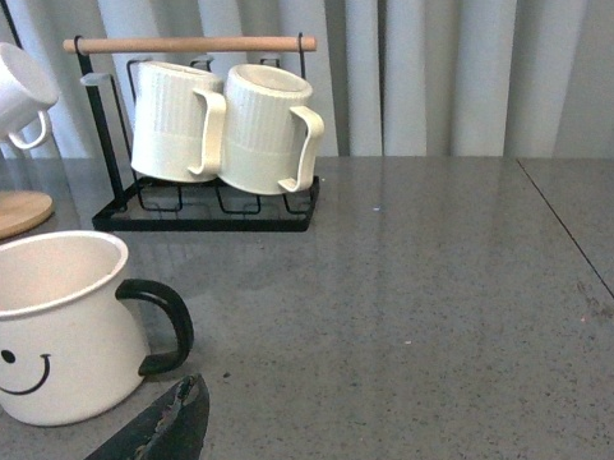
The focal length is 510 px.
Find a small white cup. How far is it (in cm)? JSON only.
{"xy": [181, 104], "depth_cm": 45.1}
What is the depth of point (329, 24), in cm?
67.5
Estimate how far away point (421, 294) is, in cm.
41.8
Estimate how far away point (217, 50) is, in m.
0.493
